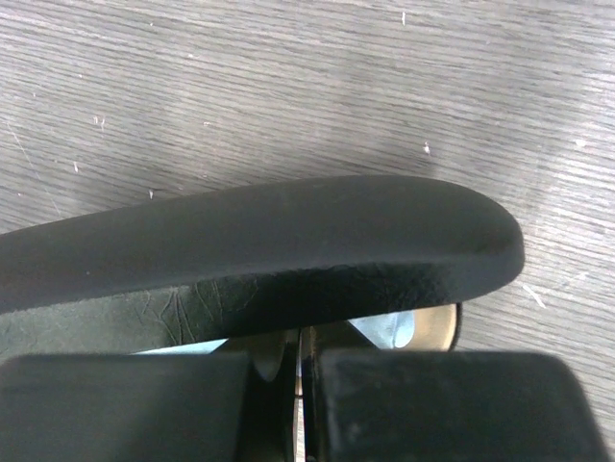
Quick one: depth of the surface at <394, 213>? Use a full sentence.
In camera coordinates, the surface at <394, 213> has a depth of 0.090 metres.
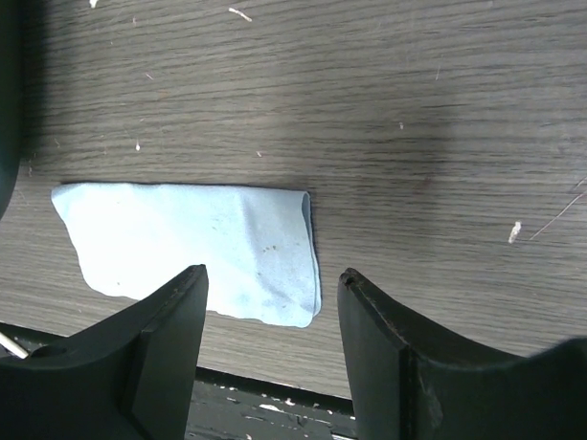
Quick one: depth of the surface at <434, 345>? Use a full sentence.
In camera coordinates, the surface at <434, 345> has a depth of 0.079 metres.
